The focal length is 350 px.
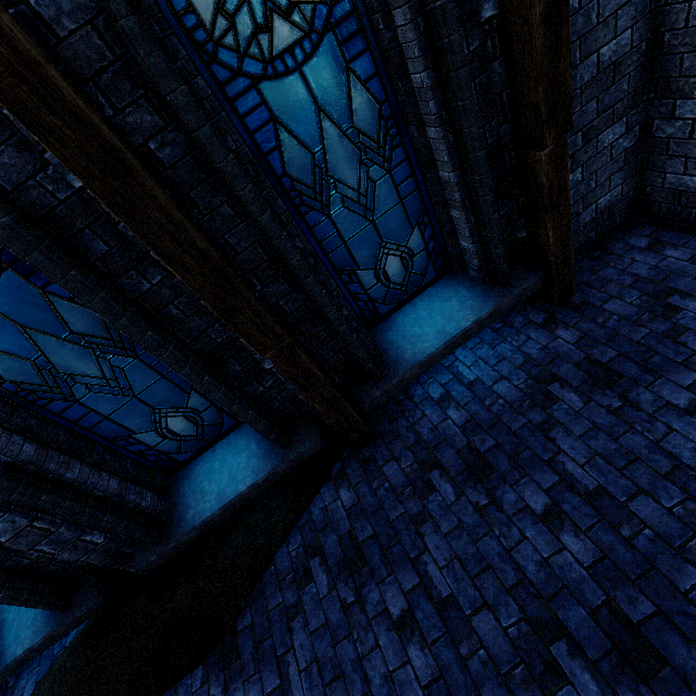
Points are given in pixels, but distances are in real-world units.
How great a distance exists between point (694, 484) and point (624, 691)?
1.47 meters

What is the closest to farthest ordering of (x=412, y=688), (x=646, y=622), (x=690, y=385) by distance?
(x=646, y=622), (x=412, y=688), (x=690, y=385)

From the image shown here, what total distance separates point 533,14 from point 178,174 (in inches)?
102

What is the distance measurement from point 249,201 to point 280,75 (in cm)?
109

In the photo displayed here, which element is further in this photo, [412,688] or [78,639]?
[78,639]

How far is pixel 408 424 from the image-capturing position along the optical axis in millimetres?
4023

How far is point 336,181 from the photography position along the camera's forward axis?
10.4ft

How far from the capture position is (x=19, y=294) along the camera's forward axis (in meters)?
2.70

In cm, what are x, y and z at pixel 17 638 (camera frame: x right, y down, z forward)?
(-368, 324, 388)

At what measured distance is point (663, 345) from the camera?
3.29m

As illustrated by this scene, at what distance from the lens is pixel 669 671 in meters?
2.12

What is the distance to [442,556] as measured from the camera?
3051 mm

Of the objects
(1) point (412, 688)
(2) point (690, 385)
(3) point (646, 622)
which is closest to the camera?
(3) point (646, 622)

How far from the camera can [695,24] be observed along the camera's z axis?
2.92 metres

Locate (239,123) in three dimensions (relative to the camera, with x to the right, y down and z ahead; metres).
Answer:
(-0.83, -1.72, 2.67)

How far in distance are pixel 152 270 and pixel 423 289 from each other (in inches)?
114

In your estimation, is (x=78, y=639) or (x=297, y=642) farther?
(x=78, y=639)

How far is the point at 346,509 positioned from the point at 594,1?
5.05m

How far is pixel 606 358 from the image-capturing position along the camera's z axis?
11.4ft

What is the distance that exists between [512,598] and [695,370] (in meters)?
2.51

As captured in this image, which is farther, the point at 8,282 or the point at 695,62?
the point at 695,62

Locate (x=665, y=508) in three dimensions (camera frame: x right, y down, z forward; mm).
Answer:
(2356, 1192, 2586)

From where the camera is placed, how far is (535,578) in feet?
8.78
